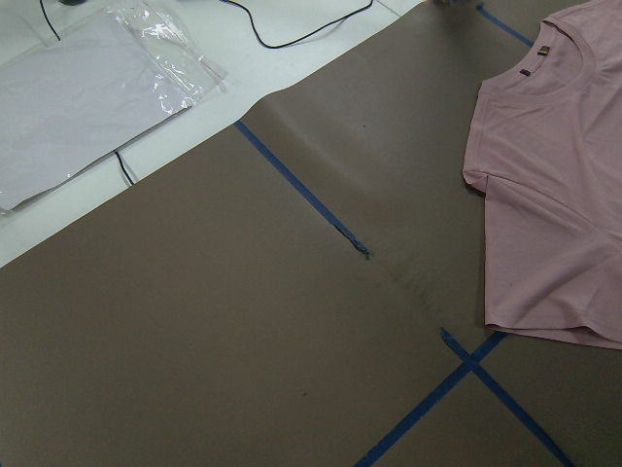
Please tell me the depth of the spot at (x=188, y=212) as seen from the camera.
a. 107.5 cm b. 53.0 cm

b. 53.0 cm

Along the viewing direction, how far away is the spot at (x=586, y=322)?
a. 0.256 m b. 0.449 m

b. 0.449 m

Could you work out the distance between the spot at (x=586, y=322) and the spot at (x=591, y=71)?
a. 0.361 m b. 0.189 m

a. 0.361 m

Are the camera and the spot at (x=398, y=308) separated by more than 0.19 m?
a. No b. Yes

b. Yes

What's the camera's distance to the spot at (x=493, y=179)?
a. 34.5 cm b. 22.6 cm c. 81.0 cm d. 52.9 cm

d. 52.9 cm

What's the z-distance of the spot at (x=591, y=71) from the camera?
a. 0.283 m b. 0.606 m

b. 0.606 m

